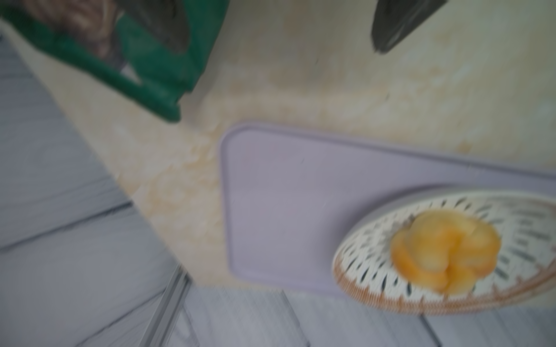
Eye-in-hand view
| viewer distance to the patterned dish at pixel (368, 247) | 21.8 centimetres |
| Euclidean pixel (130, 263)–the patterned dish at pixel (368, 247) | 34.9 centimetres |
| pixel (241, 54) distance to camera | 13.5 centimetres |
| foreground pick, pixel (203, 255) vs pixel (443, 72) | Pixel (443, 72) |
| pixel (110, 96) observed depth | 16.6 centimetres |
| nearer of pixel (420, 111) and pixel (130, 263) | Pixel (420, 111) |
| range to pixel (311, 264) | 26.8 centimetres |
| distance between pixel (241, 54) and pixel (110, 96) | 12.3 centimetres |
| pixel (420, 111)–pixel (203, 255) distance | 31.7 centimetres |
